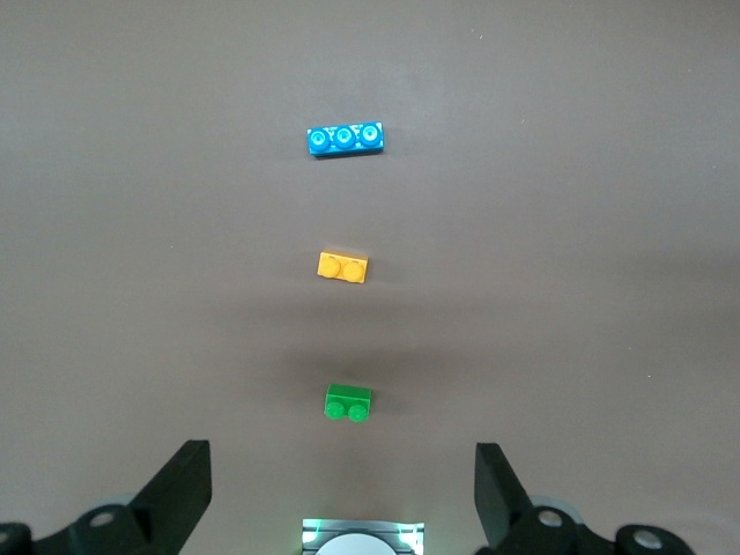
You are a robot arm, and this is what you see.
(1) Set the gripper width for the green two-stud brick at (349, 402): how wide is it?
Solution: 6.3 centimetres
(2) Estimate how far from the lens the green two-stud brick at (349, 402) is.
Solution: 62.7 centimetres
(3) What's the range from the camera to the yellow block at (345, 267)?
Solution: 59.3 centimetres
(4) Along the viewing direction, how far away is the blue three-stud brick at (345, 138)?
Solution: 55.2 centimetres
